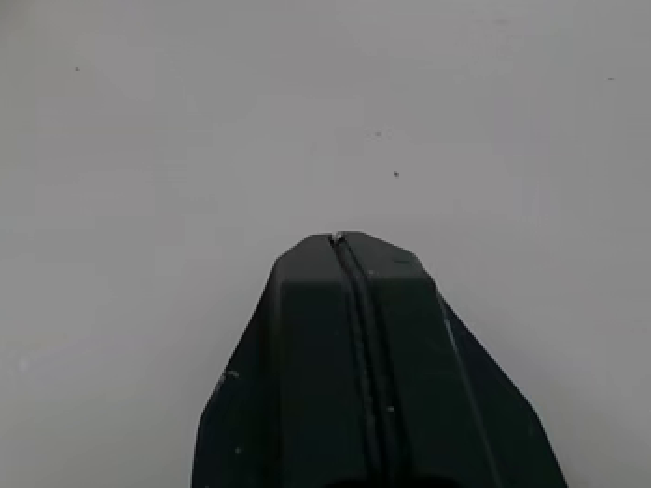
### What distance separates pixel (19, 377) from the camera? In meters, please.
0.092

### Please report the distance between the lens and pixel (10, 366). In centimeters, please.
9.3

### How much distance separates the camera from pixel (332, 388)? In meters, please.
0.066

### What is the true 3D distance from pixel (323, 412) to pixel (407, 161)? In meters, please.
0.058

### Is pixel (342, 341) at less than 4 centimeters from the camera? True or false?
false

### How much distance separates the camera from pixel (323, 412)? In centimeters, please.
6.4

